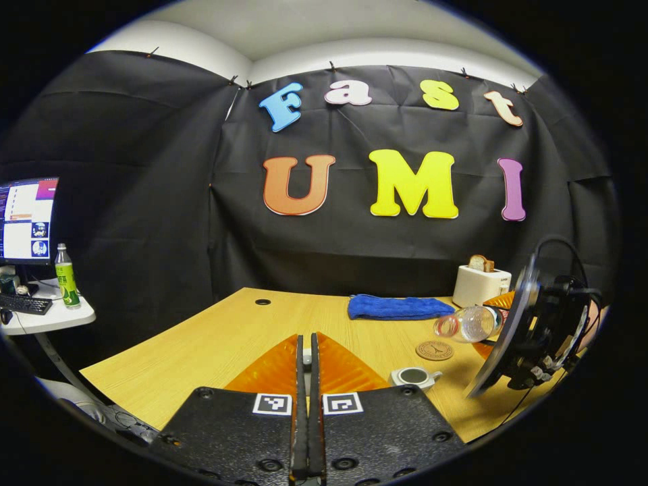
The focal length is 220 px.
Q: Guess how far the spot at (208, 214) is from the lens.
[A] 83.0 cm [B] 133.7 cm [C] 215.4 cm
A: A
Q: distance from camera to the coaster @ (435, 350)?
[A] 125.4 cm [B] 36.6 cm [C] 67.8 cm
A: B
Q: What's the depth to the spot at (418, 111)?
[A] 73.0 cm [B] 185.8 cm [C] 116.4 cm [D] 45.7 cm
A: A
Q: distance camera the spot at (335, 180)
[A] 19.3 cm [B] 9.4 cm [C] 39.6 cm [D] 81.1 cm
A: D
Q: does the spot at (158, 127) sit closer to the lens than the spot at (225, 177) does
[A] No [B] Yes
A: B
Q: From this vantage point, how far off is the spot at (306, 298)?
[A] 35.2 cm [B] 151.9 cm [C] 73.1 cm [D] 16.9 cm
A: C
Q: Guess how far the spot at (184, 271) is from the lens.
[A] 71.4 cm [B] 38.3 cm
A: A
